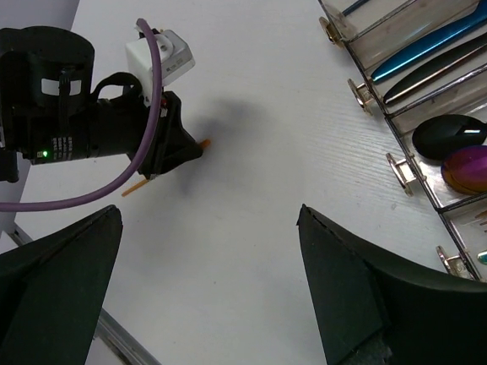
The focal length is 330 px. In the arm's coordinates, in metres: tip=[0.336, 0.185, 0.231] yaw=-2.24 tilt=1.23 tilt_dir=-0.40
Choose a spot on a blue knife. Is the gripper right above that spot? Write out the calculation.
Blue knife: pixel (453, 31)
Spot straight below the gripper: (349, 239)
Offset right in the picture ≈ 0.110 m
Offset up in the picture ≈ 0.177 m
Picture right, in the arm's axes = (cos(yaw), sin(yaw)) = (cos(-2.24), sin(-2.24)) = (-0.620, -0.784)
Picture up, in the arm's axes = (-sin(yaw), cos(yaw)) = (0.784, -0.620)
Move = offset right × picture right + offset up × picture up = 0.110 × (-0.620, -0.784) + 0.177 × (0.784, -0.620) = (0.071, -0.196) m
Target = tip + move = (0.336, 0.185) + (0.071, -0.196) = (0.407, -0.011) m
Distance to move = √(0.071² + (-0.196)²) = 0.208 m
Lined up (within 0.02 m)? 0.208 ≥ 0.02, so no
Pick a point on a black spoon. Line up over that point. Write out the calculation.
Black spoon: pixel (444, 134)
Spot straight below the gripper: (349, 239)
Offset right in the picture ≈ 0.090 m
Offset up in the picture ≈ 0.080 m
Picture right, in the arm's axes = (cos(yaw), sin(yaw)) = (cos(-2.24), sin(-2.24)) = (-0.620, -0.784)
Picture up, in the arm's axes = (-sin(yaw), cos(yaw)) = (0.784, -0.620)
Move = offset right × picture right + offset up × picture up = 0.090 × (-0.620, -0.784) + 0.080 × (0.784, -0.620) = (0.007, -0.120) m
Target = tip + move = (0.336, 0.185) + (0.007, -0.120) = (0.343, 0.065) m
Distance to move = √(0.007² + (-0.120)²) = 0.120 m
Lined up to begin with (within 0.02 m)? 0.120 ≥ 0.02, so no
